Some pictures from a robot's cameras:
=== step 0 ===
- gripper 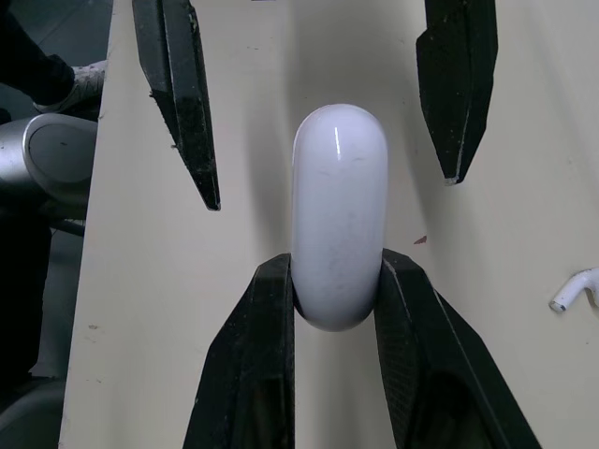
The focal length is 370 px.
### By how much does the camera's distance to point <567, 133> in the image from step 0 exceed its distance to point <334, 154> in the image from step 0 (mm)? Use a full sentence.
Compared with point <334, 154> in the image from step 0, point <567, 133> in the image from step 0 is farther from the lens by 117 millimetres.

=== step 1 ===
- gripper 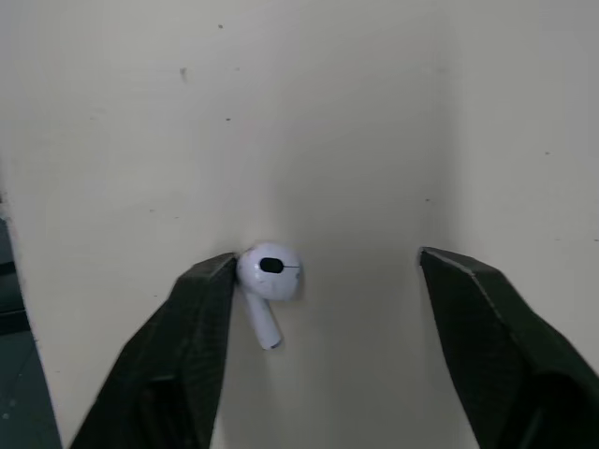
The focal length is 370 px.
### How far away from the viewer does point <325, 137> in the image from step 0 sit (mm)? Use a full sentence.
The estimated depth of point <325, 137> in the image from step 0 from the camera is 74 millimetres.

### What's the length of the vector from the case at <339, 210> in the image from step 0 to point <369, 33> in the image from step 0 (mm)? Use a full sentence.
The vector from the case at <339, 210> in the image from step 0 to point <369, 33> in the image from step 0 has a length of 173 millimetres.

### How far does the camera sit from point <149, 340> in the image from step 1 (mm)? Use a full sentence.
The depth of point <149, 340> in the image from step 1 is 65 millimetres.

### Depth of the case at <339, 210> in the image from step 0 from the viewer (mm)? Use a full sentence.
The depth of the case at <339, 210> in the image from step 0 is 73 millimetres.

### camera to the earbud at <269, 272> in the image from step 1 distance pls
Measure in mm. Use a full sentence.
Along the camera's viewing axis, the earbud at <269, 272> in the image from step 1 is 98 millimetres out.

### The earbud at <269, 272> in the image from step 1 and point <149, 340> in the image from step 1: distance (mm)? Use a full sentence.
Point <149, 340> in the image from step 1 lies at a distance from the earbud at <269, 272> in the image from step 1 of about 39 millimetres.

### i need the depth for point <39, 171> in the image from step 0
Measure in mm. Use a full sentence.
Seen from the camera, point <39, 171> in the image from step 0 lies at a depth of 306 millimetres.

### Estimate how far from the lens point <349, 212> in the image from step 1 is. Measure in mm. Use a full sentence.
The distance between the camera and point <349, 212> in the image from step 1 comes out to 102 millimetres.

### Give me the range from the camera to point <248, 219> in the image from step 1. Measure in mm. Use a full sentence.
The z-distance from the camera to point <248, 219> in the image from step 1 is 100 millimetres.

